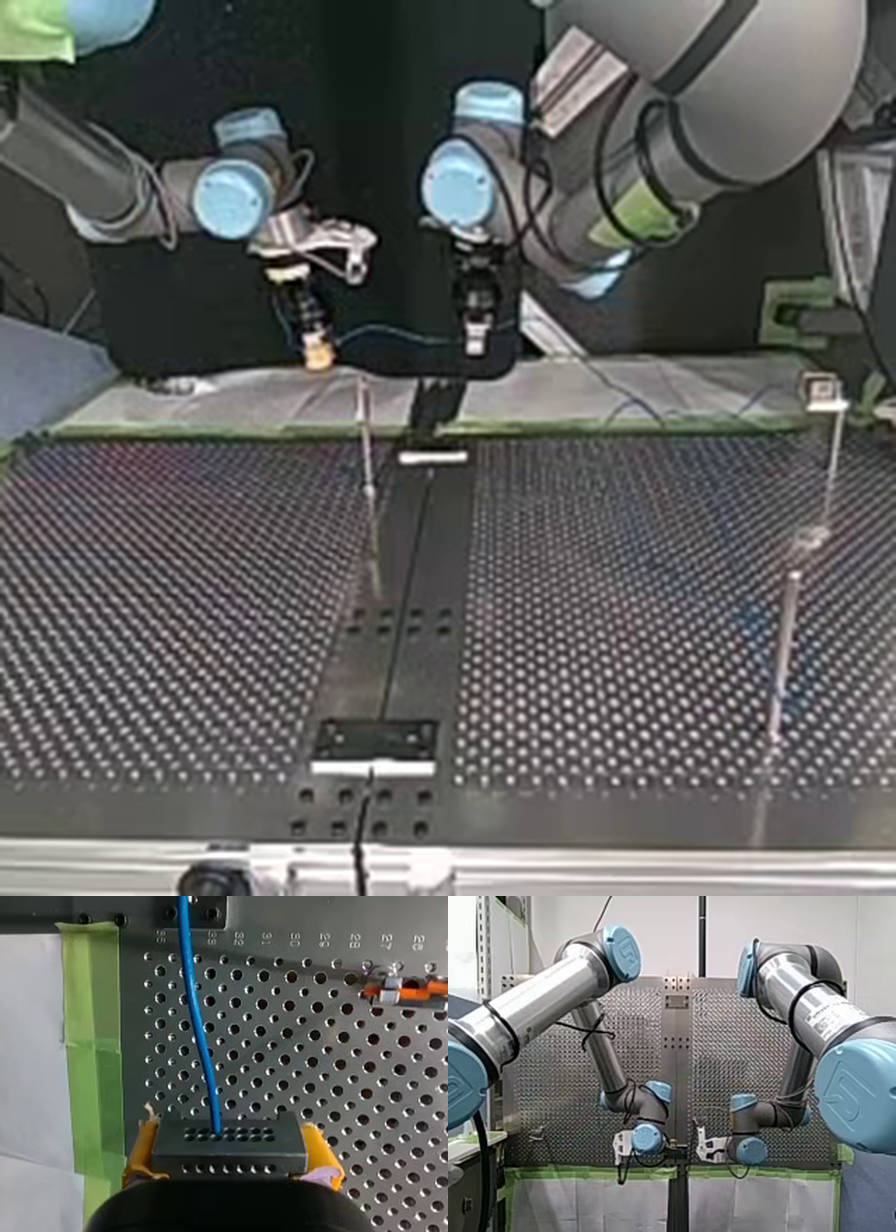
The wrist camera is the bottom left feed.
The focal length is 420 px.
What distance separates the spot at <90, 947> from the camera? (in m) 0.335 meters
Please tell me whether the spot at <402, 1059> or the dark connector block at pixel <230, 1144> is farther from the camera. the spot at <402, 1059>
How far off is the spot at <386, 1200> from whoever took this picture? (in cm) 32.1 centimeters
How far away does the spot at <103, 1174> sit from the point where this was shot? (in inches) 14.9 inches
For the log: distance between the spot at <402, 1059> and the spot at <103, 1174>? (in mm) 269 millimeters
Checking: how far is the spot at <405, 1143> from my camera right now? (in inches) 12.1 inches
